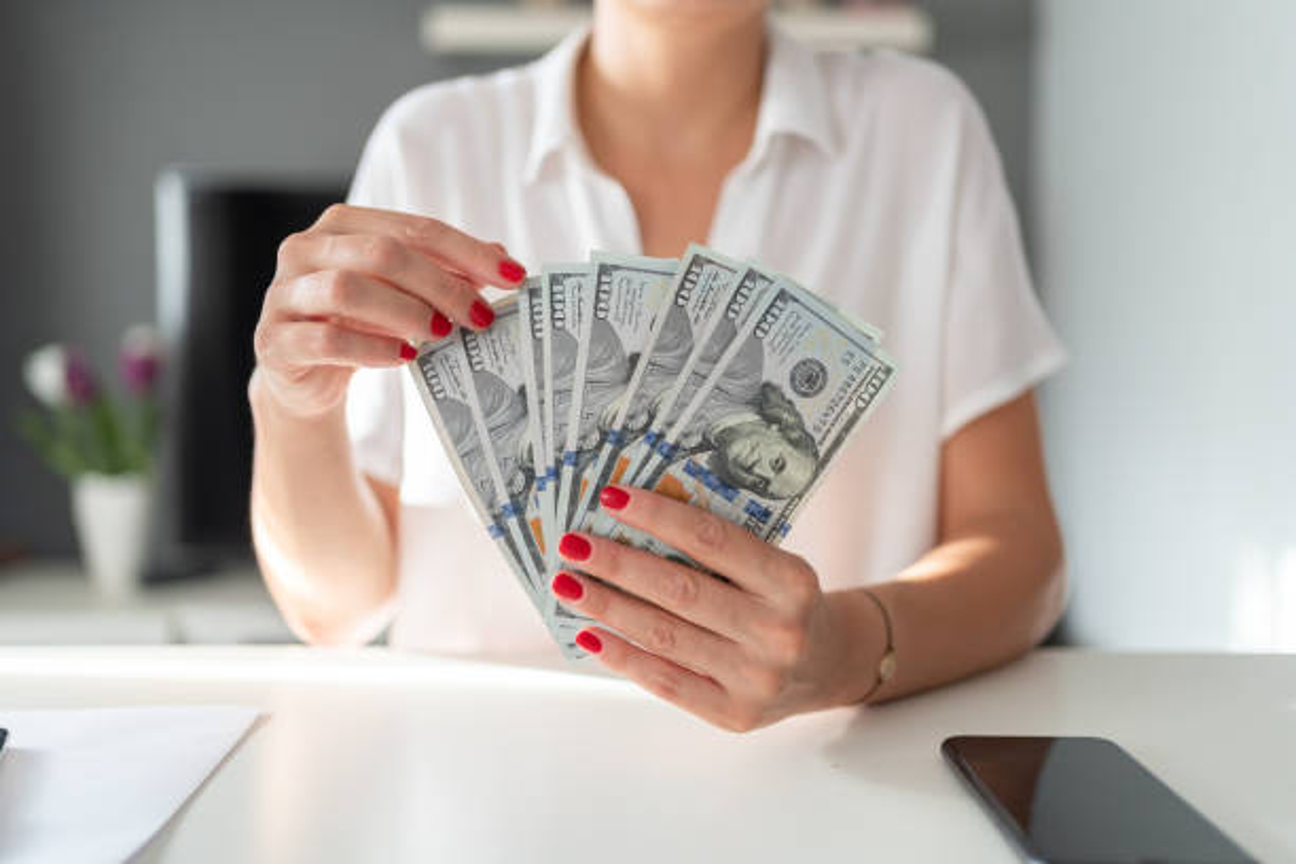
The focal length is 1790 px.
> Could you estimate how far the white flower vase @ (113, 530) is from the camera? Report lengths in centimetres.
Approx. 192.6 centimeters
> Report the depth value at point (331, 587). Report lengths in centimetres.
Approx. 92.8 centimeters
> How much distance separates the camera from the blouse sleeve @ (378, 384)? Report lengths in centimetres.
Approx. 96.7 centimeters
